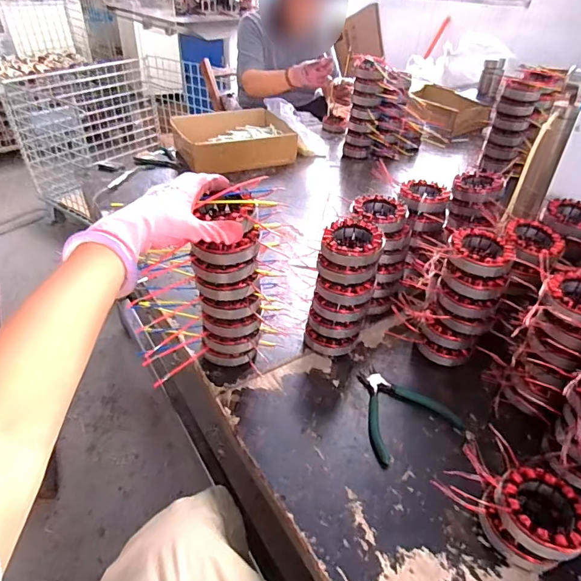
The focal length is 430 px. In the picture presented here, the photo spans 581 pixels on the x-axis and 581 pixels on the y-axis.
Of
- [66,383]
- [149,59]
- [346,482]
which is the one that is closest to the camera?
[66,383]

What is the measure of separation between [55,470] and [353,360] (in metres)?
0.862

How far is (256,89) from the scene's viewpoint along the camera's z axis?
4.910ft

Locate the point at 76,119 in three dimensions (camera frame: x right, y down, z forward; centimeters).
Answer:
(-100.4, -80.4, 202.4)

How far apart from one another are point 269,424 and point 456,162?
4.056ft

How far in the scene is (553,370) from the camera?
1.828 ft

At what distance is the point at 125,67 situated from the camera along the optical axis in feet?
7.597

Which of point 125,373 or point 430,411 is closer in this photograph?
point 430,411

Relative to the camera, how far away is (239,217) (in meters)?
0.499

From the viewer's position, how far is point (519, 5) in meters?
1.951

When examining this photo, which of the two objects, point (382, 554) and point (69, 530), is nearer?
point (382, 554)

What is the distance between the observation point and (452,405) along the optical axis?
61.8 cm

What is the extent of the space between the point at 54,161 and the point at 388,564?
2217mm

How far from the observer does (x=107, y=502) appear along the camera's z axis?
1.051 m

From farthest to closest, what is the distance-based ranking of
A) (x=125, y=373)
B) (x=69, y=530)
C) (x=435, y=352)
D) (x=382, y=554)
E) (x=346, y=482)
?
(x=125, y=373) > (x=69, y=530) > (x=435, y=352) > (x=346, y=482) > (x=382, y=554)

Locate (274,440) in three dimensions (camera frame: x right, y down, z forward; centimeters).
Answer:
(-2.1, 19.5, 56.5)

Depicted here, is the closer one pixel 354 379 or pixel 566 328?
pixel 566 328

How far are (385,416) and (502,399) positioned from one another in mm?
173

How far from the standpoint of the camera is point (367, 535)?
476 mm

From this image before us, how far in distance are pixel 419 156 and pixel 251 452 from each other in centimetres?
124.1

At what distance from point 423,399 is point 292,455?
207 millimetres

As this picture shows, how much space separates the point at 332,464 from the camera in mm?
541

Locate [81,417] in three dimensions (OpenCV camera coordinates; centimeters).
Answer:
(-59.0, 36.1, 122.2)
